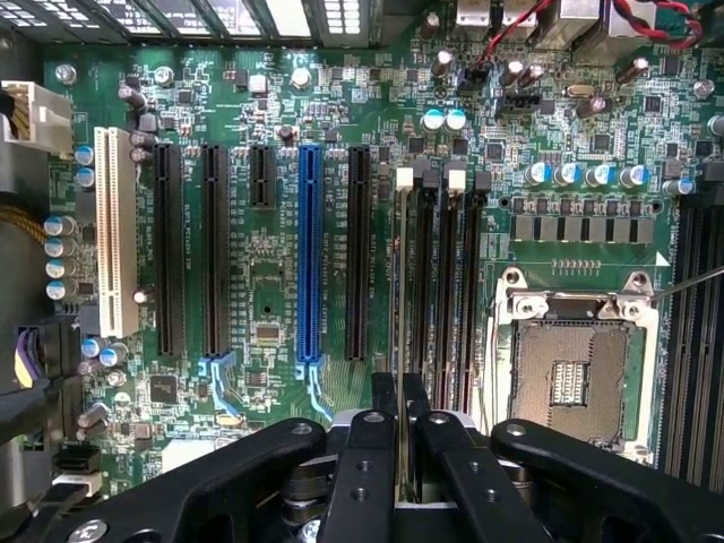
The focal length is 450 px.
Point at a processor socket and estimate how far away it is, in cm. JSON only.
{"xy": [577, 375], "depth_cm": 19.7}
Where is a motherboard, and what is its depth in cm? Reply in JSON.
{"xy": [263, 298], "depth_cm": 19.7}
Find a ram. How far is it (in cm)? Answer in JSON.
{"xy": [404, 298], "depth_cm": 19.4}
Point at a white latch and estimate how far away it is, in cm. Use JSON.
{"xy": [404, 178], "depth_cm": 17.4}
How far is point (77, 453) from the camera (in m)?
0.20
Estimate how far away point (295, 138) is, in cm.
19.1
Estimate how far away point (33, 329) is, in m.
0.17
